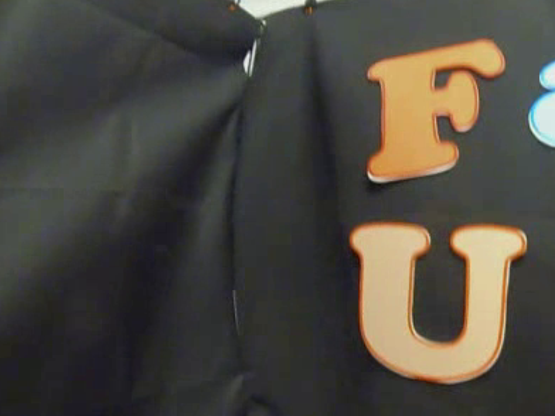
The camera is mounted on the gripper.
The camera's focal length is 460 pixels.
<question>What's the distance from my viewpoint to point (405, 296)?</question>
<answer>Looking through the camera, point (405, 296) is about 31.0 in away.</answer>
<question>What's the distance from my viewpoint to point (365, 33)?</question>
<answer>Looking through the camera, point (365, 33) is about 40.6 in away.</answer>
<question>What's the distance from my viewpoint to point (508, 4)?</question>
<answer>Looking through the camera, point (508, 4) is about 32.3 in away.</answer>
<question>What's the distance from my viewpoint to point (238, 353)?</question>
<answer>Looking through the camera, point (238, 353) is about 38.1 in away.</answer>
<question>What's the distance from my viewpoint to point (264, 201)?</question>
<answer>Looking through the camera, point (264, 201) is about 40.6 in away.</answer>
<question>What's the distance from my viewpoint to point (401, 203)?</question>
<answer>Looking through the camera, point (401, 203) is about 33.4 in away.</answer>
